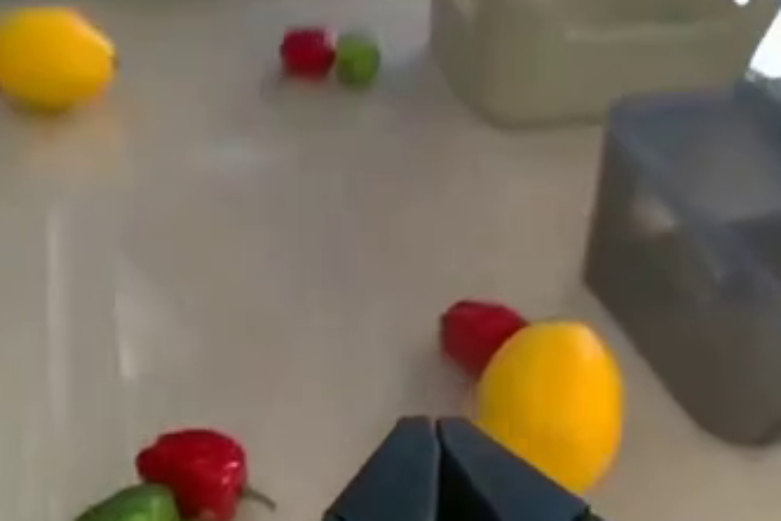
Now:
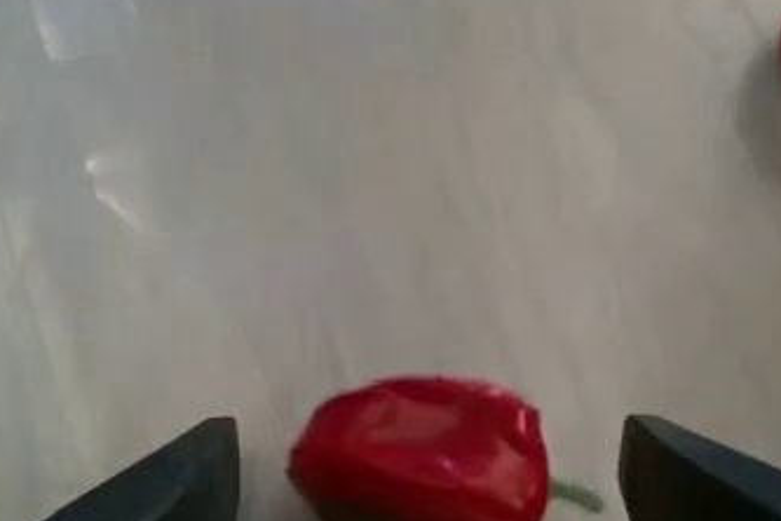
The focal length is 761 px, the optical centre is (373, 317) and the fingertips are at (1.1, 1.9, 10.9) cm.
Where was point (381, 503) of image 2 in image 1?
[172, 480]
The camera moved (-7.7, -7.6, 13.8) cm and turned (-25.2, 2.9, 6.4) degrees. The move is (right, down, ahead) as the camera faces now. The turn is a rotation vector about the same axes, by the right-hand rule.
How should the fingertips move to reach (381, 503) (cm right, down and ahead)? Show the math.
In image 1: (172, 480)
Lens distortion: small
With the camera's turn undone = (172, 480) rotated by (25.2, -2.9, -6.4) degrees = (131, 165)
Shift in y = 165 - 503 = -338 px
Pixels from centre = 165 - 317 = -152 px
Depth = (focal length · move down - pixels from centre · move ahead) / shift = (761 · (-7.6) - (-152) · 13.8) / (-338) = (-5783.6 - (-2097.6)) / (-338) = -3686 / (-338) = 10.9 cm
Right of the camera = (x - centre x) · depth / focal length = (381 - 373) · 10.9 / 761 = 0.1 cm
Down from the camera = (y - centre y) · depth / focal length = (503 - 317) · 10.9 / 761 = 2.7 cm
Offset = (right, down, depth) - fingertips = (0.1, 2.7, 10.9) - (1.1, 1.9, 10.9) = (-1.0, 0.8, 0.0) cm
Between the fingers? yes
